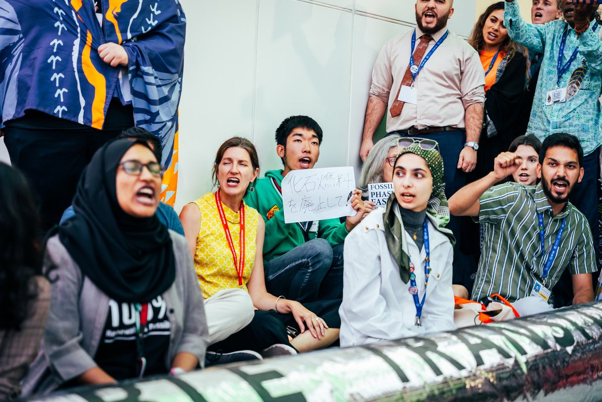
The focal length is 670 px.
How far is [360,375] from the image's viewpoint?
1.92m

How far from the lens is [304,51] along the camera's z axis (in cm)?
491

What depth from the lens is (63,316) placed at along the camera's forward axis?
1.83 m

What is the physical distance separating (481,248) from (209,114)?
1.95 m

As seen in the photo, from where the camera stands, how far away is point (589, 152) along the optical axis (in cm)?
441

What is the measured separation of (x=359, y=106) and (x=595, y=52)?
5.68 feet

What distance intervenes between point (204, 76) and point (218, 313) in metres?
2.07

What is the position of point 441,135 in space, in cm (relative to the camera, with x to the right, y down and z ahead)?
(98, -46, 466)

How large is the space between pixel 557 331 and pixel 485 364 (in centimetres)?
50

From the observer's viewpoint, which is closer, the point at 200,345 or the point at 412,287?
the point at 200,345

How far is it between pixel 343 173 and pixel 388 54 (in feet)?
4.66

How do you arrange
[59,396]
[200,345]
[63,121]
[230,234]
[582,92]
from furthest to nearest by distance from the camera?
1. [582,92]
2. [230,234]
3. [63,121]
4. [200,345]
5. [59,396]

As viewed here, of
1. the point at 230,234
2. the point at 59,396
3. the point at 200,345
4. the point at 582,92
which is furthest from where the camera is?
the point at 582,92

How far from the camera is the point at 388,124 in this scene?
4875 mm

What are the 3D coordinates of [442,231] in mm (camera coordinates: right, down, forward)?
(650, 140, 3068)

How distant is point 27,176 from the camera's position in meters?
2.76

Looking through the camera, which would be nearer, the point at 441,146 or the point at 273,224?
the point at 273,224

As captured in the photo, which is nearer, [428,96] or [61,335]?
[61,335]

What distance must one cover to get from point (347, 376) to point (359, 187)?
7.65 ft

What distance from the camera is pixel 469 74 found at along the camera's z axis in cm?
474

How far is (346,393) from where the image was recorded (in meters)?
1.86

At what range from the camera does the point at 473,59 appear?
187 inches

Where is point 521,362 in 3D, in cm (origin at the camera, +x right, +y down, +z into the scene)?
(76, 56, 230)
